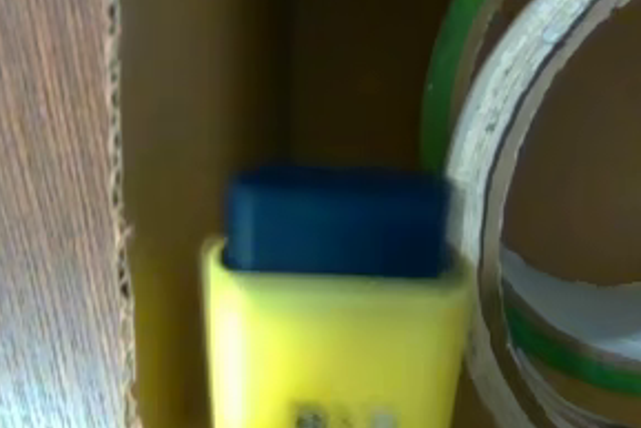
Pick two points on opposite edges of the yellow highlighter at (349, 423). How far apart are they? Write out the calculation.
Real size ≈ 2.4 cm
Endpoints: (214, 423), (449, 423)
Apparent size = 449 − 214 = 235 px
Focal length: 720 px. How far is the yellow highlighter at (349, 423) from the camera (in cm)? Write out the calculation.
Depth = focal length × real size / apparent size = 720 × 2.4 / 235 = 7.4 cm
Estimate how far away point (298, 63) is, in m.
0.161
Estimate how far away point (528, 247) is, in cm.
16.8
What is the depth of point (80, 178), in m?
0.175
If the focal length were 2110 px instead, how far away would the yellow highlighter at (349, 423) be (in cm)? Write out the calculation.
Depth = focal length × real size / apparent size = 2110 × 2.4 / 235 = 21.5 cm
